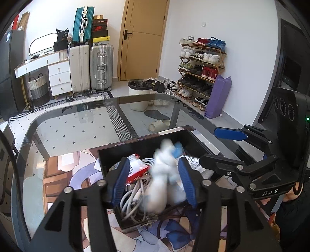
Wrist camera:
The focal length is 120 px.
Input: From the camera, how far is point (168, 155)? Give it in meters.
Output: 0.155 m
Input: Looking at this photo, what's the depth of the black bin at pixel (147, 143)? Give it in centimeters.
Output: 20.0 cm
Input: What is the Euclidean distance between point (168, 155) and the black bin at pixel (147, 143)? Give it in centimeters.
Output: 5.5 cm
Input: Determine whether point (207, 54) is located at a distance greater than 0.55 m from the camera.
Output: Yes
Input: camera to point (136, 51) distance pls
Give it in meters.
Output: 1.941 m
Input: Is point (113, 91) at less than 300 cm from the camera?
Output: Yes
